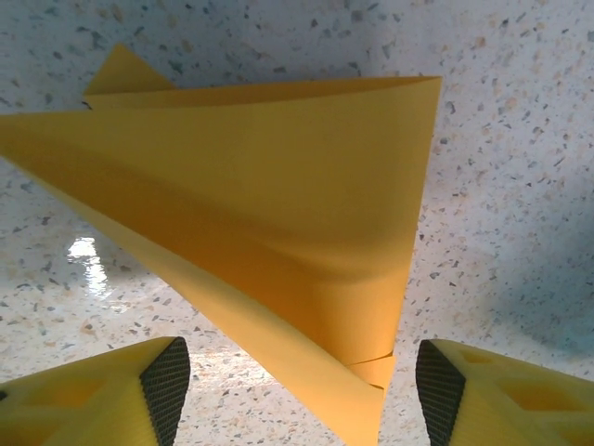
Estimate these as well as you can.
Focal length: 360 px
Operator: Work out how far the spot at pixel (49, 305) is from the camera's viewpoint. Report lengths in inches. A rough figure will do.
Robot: 4 in
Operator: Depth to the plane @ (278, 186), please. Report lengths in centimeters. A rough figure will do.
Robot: 10 cm
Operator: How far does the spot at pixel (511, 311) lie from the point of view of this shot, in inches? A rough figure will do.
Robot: 7 in
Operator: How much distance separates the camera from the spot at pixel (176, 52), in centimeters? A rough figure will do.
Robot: 9 cm
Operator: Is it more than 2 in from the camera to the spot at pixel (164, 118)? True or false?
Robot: True
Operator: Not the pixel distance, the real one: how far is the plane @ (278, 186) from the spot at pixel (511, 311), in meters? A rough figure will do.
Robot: 0.14 m
